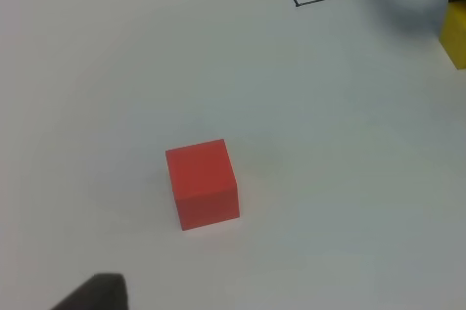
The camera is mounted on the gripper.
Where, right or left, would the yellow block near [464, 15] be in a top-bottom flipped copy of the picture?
Right.

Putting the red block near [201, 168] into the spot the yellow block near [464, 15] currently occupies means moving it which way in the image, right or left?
Right.

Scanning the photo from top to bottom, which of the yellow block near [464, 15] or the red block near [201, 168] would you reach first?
The yellow block.

